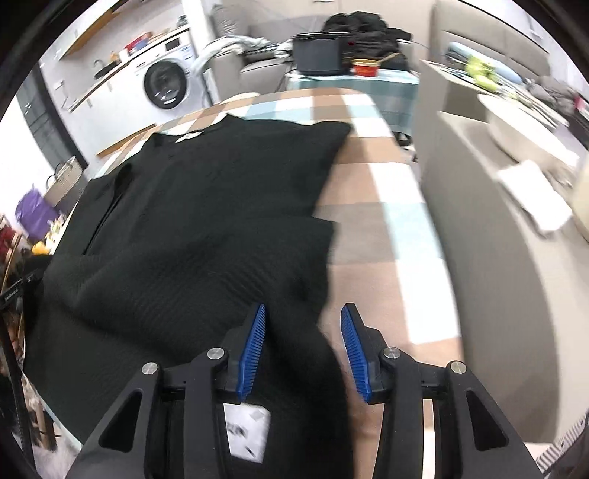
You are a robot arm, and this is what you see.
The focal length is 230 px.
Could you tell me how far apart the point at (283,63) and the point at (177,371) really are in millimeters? Around 1827mm.
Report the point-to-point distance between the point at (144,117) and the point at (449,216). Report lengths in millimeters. Looks like 2874mm.
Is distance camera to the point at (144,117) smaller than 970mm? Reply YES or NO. NO
